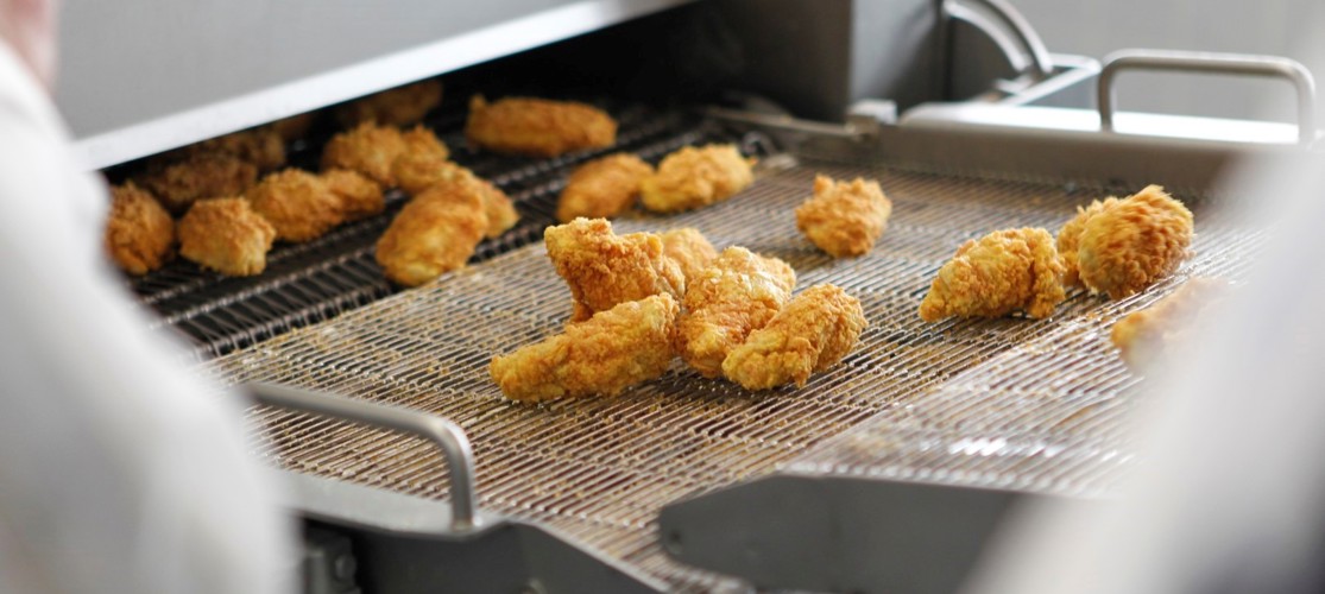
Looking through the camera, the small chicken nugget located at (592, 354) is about 120 cm away.
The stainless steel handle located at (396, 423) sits 102 cm from the camera.
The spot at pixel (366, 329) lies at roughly 133 cm from the camera.
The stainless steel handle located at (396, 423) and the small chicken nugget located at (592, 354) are 19 cm apart.
